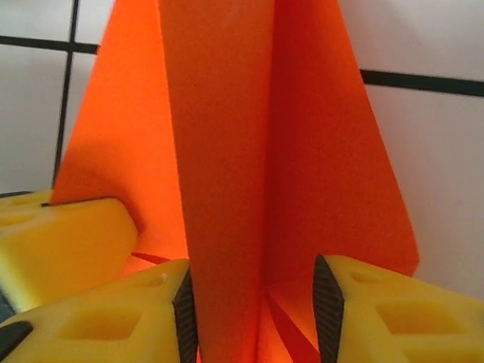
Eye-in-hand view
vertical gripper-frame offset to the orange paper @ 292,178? 9 millimetres up
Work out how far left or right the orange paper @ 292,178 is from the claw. 10 millimetres right
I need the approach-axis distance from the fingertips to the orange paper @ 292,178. 26 millimetres
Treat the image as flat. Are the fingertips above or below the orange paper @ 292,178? below
